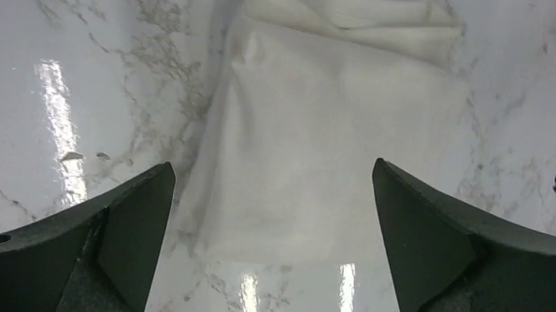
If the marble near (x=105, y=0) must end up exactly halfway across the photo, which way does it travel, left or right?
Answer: right
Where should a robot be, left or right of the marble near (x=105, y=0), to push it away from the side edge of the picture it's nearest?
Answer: left
